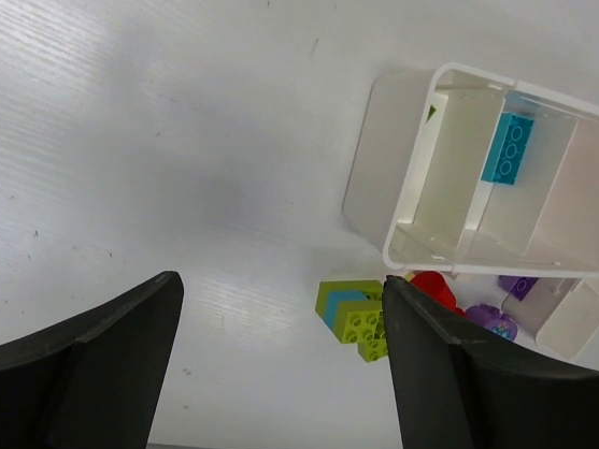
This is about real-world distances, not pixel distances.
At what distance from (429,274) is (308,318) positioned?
5.05 inches

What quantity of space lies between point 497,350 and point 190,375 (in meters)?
0.348

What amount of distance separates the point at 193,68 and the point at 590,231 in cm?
40.1

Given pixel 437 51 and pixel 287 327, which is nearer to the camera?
pixel 437 51

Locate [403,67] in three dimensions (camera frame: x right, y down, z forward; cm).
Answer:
(8.7, -13.1, 35.6)

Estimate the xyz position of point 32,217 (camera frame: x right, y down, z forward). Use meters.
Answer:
(-0.185, -0.005, 0.288)

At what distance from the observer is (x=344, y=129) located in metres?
0.355

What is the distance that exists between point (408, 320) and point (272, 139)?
0.810 feet

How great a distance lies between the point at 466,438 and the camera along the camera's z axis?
7.2cm

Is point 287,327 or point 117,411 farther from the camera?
point 287,327

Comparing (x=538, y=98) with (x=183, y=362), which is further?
(x=183, y=362)

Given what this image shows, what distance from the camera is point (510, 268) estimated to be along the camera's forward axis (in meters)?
0.355

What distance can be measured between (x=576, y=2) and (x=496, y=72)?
4.07 inches

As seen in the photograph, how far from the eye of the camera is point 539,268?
0.372 metres

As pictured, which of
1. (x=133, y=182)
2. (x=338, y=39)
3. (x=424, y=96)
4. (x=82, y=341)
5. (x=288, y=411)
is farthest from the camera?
(x=288, y=411)

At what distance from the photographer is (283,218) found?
36.1 centimetres

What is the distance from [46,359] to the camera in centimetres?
7.1

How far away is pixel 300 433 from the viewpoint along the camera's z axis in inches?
17.97

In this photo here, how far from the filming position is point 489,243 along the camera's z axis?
1.371 feet

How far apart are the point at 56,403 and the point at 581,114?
0.394 m

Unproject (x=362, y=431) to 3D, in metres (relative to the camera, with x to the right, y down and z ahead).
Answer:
(0.075, 0.247, 0.495)

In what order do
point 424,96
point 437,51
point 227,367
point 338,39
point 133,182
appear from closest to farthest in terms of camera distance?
1. point 424,96
2. point 133,182
3. point 338,39
4. point 437,51
5. point 227,367

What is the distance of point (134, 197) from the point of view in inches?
12.18
